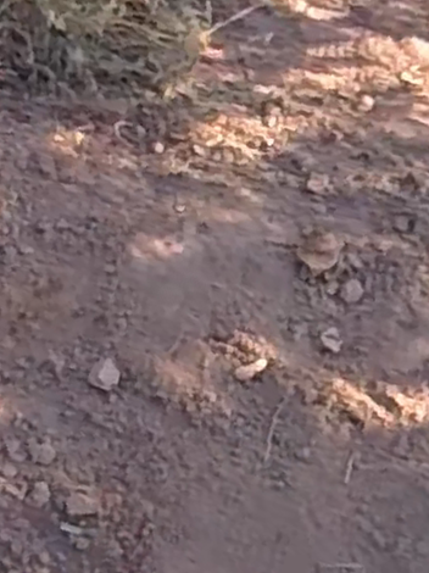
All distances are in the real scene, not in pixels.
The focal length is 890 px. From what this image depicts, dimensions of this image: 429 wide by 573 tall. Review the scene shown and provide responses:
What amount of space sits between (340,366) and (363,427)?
0.094 m

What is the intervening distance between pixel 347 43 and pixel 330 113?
266 millimetres

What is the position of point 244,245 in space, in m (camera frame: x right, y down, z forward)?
(0.039, -0.055, 1.192)

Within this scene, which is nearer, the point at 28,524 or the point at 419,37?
the point at 28,524

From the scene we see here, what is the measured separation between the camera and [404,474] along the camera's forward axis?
952 millimetres

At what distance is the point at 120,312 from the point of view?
1.077m

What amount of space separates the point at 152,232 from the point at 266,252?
153 mm

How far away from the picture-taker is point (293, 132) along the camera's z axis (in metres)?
1.452

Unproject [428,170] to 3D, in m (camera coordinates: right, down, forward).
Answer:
(0.332, -0.182, 1.404)

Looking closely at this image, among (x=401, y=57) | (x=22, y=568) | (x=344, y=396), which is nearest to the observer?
(x=22, y=568)

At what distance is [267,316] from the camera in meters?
1.103

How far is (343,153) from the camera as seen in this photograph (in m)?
1.422

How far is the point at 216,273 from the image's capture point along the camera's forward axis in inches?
44.94

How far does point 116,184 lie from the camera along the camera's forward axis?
1263 millimetres

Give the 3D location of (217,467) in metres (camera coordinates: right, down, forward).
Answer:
(0.003, 0.188, 0.933)

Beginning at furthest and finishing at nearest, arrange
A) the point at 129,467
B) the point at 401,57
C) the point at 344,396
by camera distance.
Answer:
1. the point at 401,57
2. the point at 344,396
3. the point at 129,467

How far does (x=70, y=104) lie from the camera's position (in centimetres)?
142.1

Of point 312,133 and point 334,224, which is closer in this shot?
point 334,224

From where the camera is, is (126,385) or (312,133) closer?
(126,385)

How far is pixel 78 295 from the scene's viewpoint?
109.1 centimetres

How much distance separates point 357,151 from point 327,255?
1.013 ft

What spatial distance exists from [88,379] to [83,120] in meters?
0.549

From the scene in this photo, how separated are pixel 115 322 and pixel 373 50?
900mm
